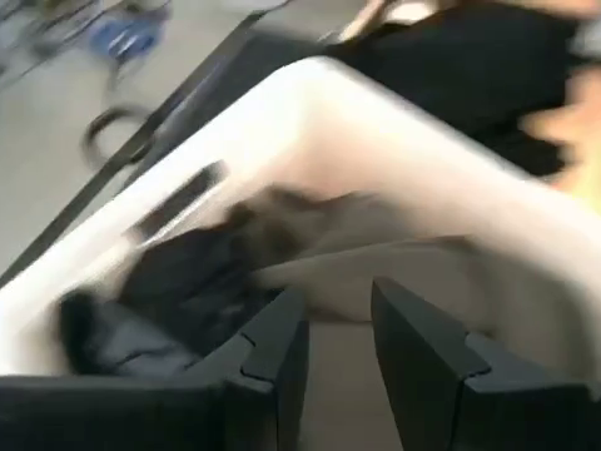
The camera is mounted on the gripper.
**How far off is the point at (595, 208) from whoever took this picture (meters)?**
Around 0.457 meters.

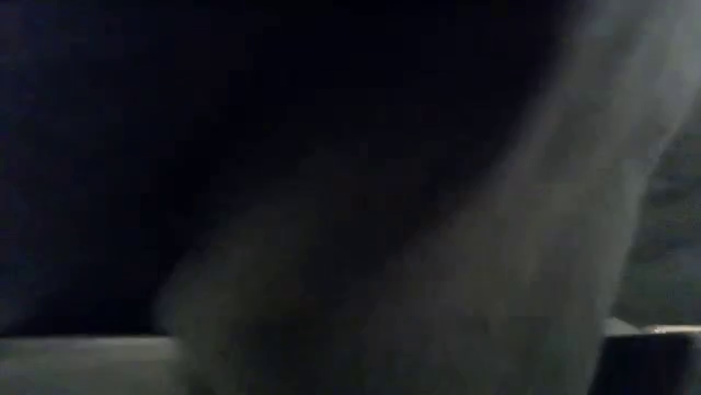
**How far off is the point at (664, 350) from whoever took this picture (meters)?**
Around 0.037 meters.

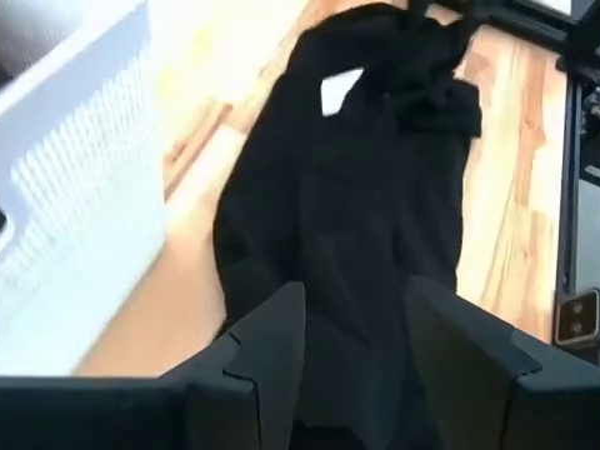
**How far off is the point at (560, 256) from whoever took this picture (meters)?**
Around 0.402 meters.

